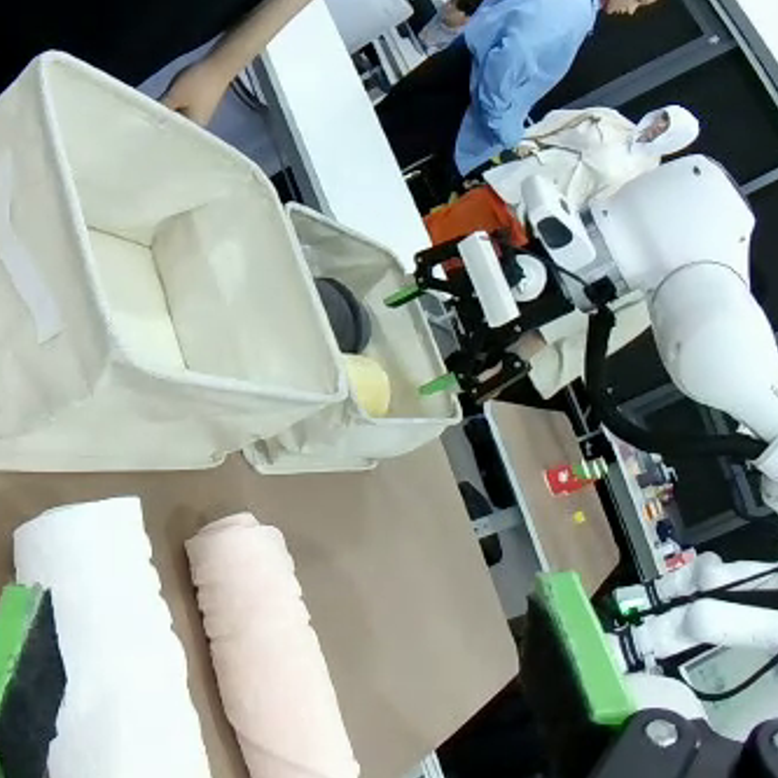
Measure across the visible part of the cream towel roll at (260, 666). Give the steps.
Actual size: about 7.4 cm
Edges: (218, 680), (321, 648)
Size in the image = sqrt((321 - 218)^2 + (680 - 648)^2) = 108 px
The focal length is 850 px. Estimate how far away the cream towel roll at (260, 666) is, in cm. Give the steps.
Depth = focal length * actual size / size in the image = 850 * 7.4 / 108 = 58.2 cm
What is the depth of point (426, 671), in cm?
86.1
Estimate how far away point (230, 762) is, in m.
0.539
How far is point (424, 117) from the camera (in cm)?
240.4
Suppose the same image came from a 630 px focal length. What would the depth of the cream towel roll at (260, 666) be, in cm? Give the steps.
Depth = focal length * actual size / size in the image = 630 * 7.4 / 108 = 43.2 cm
